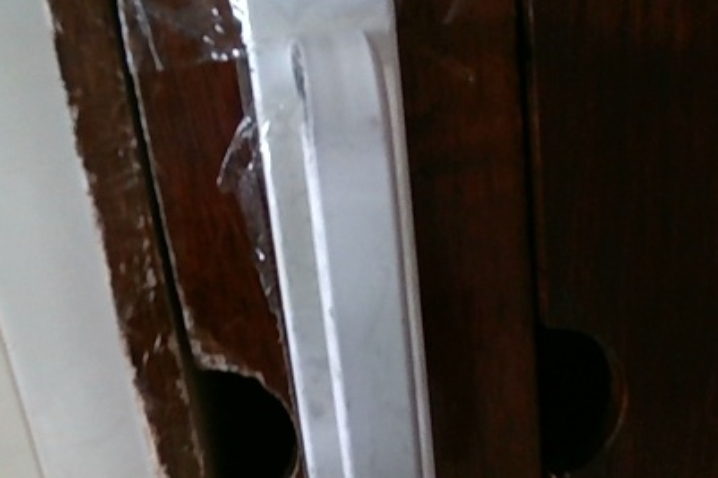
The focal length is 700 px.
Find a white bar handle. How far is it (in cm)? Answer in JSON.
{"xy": [344, 382], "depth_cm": 15.3}
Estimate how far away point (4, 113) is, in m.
0.15
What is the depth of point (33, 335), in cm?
16.1
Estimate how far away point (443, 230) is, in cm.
15.8
